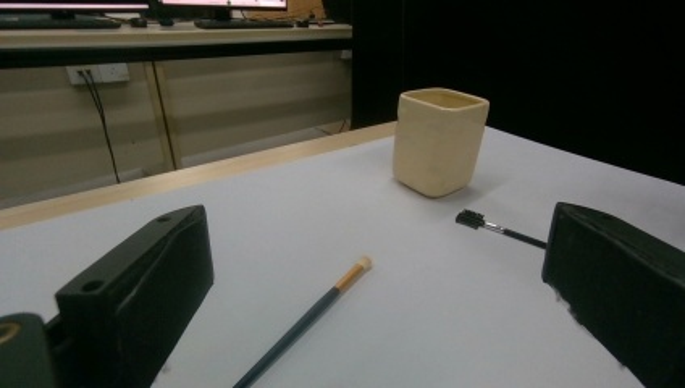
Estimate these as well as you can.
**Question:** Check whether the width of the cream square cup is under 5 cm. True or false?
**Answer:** false

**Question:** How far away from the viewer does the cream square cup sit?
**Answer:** 38 cm

